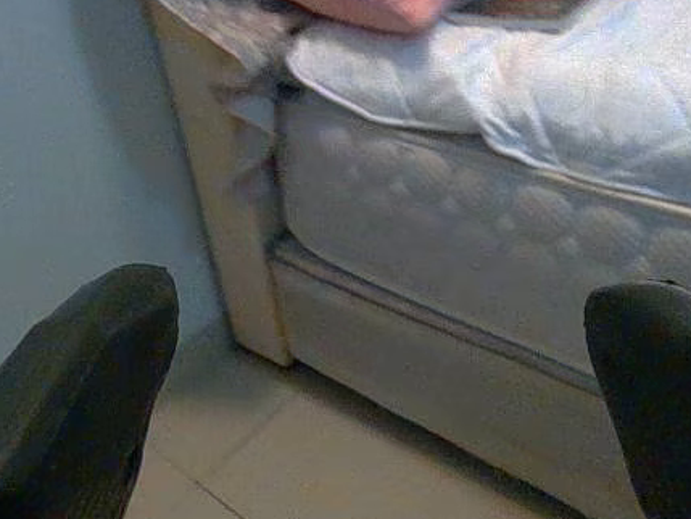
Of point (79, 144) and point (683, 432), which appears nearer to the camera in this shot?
point (683, 432)

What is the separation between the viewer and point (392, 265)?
0.846 meters

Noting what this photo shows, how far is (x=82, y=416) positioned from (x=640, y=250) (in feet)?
2.044

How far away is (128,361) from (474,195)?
25.85 inches

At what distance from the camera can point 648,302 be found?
88 millimetres

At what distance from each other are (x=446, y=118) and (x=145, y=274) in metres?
0.632

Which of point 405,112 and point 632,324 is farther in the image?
point 405,112

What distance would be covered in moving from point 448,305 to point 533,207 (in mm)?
193

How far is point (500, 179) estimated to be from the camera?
68.0 cm

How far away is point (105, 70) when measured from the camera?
0.838m

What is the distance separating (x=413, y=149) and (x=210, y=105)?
11.29 inches

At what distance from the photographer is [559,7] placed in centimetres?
76.5

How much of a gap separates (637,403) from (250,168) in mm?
825

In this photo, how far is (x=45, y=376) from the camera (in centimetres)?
6.7

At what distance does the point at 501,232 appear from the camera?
2.319ft

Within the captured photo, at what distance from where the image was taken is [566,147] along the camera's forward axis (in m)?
0.623

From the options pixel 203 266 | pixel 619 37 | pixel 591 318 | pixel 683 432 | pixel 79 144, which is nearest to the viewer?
pixel 683 432

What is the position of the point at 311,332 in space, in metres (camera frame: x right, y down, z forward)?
(-0.054, 0.116, 1.038)

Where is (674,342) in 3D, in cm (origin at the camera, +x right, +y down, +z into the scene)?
(4.0, 1.0, 7.9)

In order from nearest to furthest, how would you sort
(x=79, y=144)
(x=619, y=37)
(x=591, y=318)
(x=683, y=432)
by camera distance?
(x=683, y=432), (x=591, y=318), (x=619, y=37), (x=79, y=144)

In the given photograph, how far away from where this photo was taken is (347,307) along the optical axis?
94.1 centimetres

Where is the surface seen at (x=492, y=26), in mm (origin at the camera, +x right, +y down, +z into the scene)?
(172, -273, 753)

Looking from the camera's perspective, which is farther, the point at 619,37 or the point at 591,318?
the point at 619,37
